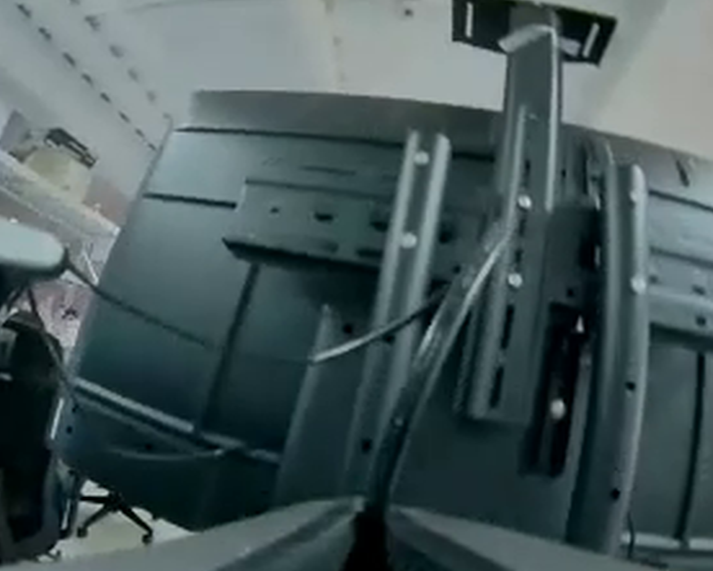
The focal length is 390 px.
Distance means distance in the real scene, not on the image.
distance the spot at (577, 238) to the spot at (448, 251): 14.3 centimetres
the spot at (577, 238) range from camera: 38.6 centimetres
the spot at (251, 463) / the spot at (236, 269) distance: 25.9 centimetres
